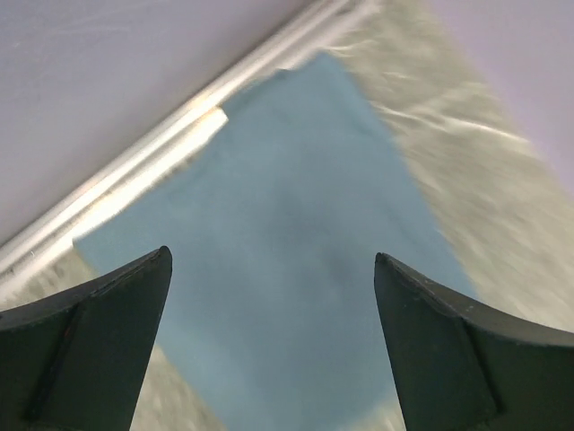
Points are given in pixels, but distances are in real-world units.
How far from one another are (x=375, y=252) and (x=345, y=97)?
0.481 ft

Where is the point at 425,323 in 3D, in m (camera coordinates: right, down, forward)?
(0.038, 0.028, 0.094)

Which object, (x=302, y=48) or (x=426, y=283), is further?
(x=302, y=48)

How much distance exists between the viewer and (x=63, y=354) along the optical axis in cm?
7.9

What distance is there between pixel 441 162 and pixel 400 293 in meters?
0.251

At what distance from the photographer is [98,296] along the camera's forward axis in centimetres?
9.3

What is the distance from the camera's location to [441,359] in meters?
0.084

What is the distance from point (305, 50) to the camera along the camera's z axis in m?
0.324

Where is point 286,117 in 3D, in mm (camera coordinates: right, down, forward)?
(1, -92, 322)

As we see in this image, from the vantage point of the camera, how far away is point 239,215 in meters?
0.322

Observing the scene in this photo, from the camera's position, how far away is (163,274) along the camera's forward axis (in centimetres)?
14.1

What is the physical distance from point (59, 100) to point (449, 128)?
317 mm

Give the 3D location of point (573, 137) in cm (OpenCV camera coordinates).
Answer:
(24.2, -6.7, 29.1)

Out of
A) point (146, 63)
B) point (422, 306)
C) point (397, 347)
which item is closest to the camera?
point (422, 306)

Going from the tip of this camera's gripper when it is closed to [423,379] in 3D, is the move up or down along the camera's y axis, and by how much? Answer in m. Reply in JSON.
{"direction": "down", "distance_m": 0.027}

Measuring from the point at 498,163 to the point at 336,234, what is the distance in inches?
6.63

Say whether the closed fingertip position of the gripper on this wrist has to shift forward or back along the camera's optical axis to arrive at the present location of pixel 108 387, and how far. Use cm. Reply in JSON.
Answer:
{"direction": "back", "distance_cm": 5.1}

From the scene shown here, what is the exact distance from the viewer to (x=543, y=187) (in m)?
0.333

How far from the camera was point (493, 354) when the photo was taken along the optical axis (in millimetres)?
63

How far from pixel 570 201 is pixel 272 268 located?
294mm

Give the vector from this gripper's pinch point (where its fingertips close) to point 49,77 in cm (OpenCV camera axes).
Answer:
(-13.0, -9.8, 5.0)

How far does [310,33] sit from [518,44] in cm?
17.4

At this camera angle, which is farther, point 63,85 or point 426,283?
point 63,85

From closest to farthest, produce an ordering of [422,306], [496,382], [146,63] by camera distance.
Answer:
[496,382]
[422,306]
[146,63]

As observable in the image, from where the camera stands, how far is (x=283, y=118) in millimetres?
322

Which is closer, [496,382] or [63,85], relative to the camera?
[496,382]

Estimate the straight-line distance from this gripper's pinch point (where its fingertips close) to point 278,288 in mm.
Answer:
182
